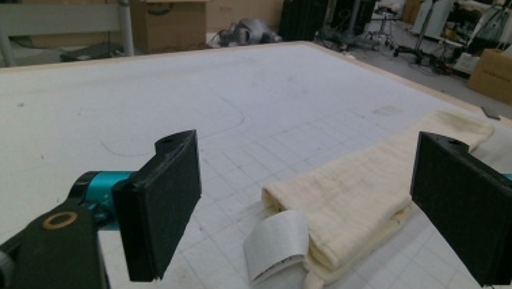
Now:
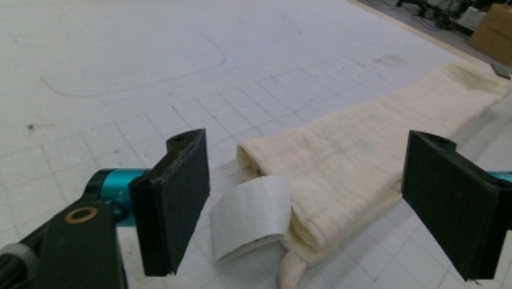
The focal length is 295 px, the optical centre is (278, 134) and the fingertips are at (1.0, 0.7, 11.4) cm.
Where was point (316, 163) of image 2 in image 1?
[326, 200]
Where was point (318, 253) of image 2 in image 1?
[334, 272]
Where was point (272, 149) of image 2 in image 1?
[290, 190]
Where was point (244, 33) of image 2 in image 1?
[257, 95]
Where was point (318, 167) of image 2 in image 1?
[329, 203]
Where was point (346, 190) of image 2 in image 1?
[352, 221]
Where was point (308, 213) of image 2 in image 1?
[323, 239]
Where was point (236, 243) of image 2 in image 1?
[266, 264]
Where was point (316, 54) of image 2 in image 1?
[320, 110]
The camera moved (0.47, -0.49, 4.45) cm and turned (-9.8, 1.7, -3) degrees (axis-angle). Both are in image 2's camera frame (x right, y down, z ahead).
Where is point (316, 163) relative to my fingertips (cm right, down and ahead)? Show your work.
Match in image 1: (326, 200)
Lens distortion: small
Without the rotation = (326, 200) rotated by (9.8, -1.7, 3) degrees = (314, 150)
Disparity in y = 150 - 163 = -13 px
Pixels from centre = 150 - 134 = 16 px
Depth = (focal length * move down - pixels from centre * move ahead) / disparity = (295 * (-0.49) - 16 * 4.45) / (-13) = (-144.55 - 71.2) / (-13) = -215.75 / (-13) = 16.6 cm
Right of the camera = (x - centre x) * depth / focal length = (316 - 278) * 16.6 / 295 = 2.1 cm
Down from the camera = (y - centre y) * depth / focal length = (163 - 134) * 16.6 / 295 = 1.6 cm
From the fingertips = (right, down, depth) - fingertips = (2.1, 1.6, 16.6) - (1.0, 0.7, 11.4) = (1.1, 0.9, 5.2) cm
Would closing now pinch that exact spot? no
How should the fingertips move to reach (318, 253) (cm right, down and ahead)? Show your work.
Match in image 1: (334, 272)
Lens distortion: small
Without the rotation = (334, 272) rotated by (9.8, -1.7, 3) degrees = (316, 216)
Disparity in y = 216 - 253 = -37 px
Pixels from centre = 216 - 134 = 82 px
Depth = (focal length * move down - pixels from centre * move ahead) / disparity = (295 * (-0.49) - 82 * 4.45) / (-37) = (-144.55 - 364.9) / (-37) = -509.45 / (-37) = 13.8 cm
Right of the camera = (x - centre x) * depth / focal length = (318 - 278) * 13.8 / 295 = 1.9 cm
Down from the camera = (y - centre y) * depth / focal length = (253 - 134) * 13.8 / 295 = 5.6 cm
From the fingertips = (right, down, depth) - fingertips = (1.9, 5.6, 13.8) - (1.0, 0.7, 11.4) = (0.9, 4.9, 2.4) cm
Would closing now pinch that exact spot? no
